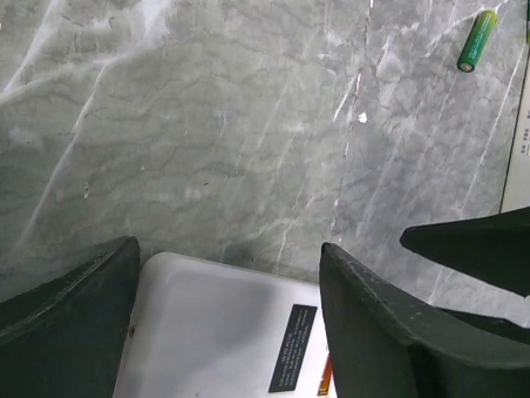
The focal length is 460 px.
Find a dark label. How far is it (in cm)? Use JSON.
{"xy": [294, 345], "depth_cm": 18.8}
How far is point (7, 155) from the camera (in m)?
0.124
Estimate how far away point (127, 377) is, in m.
0.141
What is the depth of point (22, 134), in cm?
12.6
